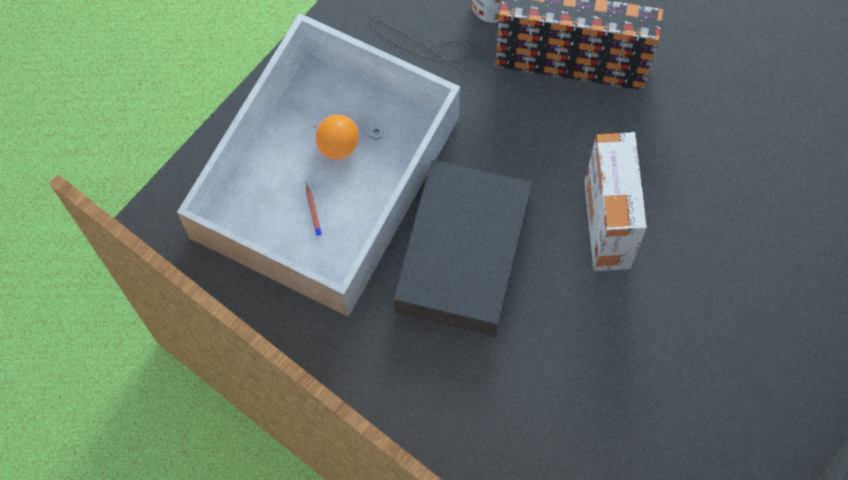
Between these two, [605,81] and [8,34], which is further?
[8,34]

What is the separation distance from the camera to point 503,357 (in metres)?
2.276

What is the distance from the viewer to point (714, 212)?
2359 mm

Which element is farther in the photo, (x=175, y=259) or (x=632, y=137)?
(x=175, y=259)

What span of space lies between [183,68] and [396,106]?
2.949ft

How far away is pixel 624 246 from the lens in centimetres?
221.8

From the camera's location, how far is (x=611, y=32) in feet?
7.448

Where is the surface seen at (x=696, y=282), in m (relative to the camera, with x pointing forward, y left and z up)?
(2.317, -0.447, -0.070)

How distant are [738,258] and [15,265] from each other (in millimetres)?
1544

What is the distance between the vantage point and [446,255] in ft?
7.412

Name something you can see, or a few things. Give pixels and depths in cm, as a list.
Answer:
- pen (313, 210): 235.2 cm

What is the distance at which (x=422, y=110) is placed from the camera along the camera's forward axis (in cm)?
242.5

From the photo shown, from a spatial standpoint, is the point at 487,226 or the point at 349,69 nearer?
the point at 487,226

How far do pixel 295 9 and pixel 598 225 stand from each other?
4.058ft

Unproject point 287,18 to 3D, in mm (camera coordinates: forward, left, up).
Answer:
(3205, 310, 502)

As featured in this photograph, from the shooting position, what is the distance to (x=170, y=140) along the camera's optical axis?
3.104 meters

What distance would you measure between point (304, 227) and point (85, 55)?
3.520 ft

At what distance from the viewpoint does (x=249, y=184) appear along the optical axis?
2380 millimetres
